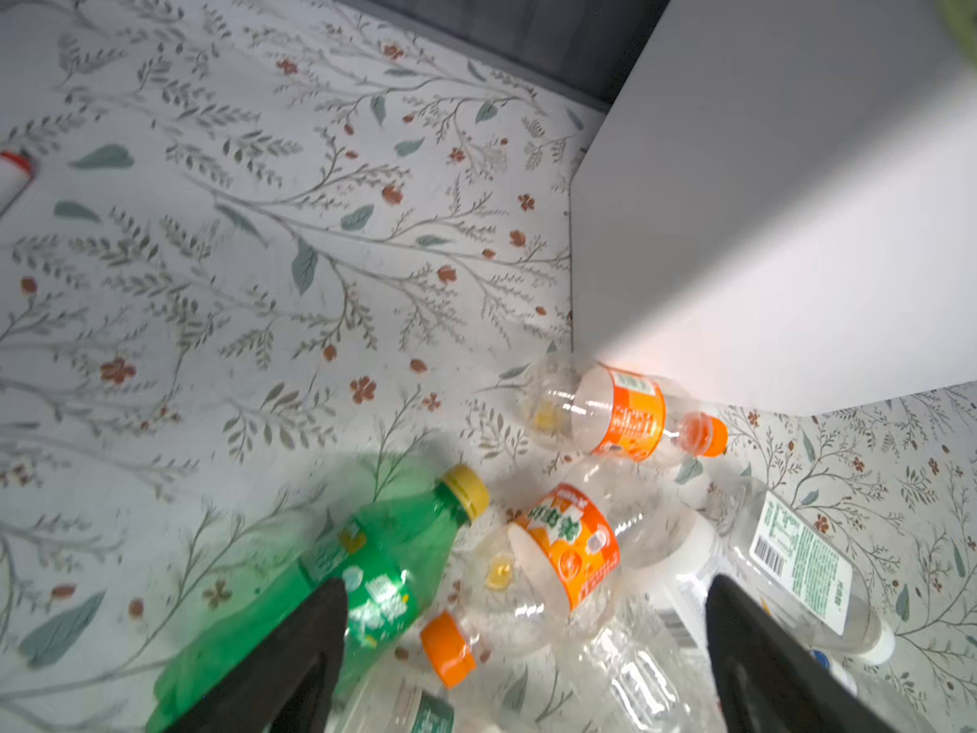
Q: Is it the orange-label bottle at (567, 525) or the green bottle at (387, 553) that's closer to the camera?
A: The green bottle.
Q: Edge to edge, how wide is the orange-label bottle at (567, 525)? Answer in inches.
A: 1.6 in.
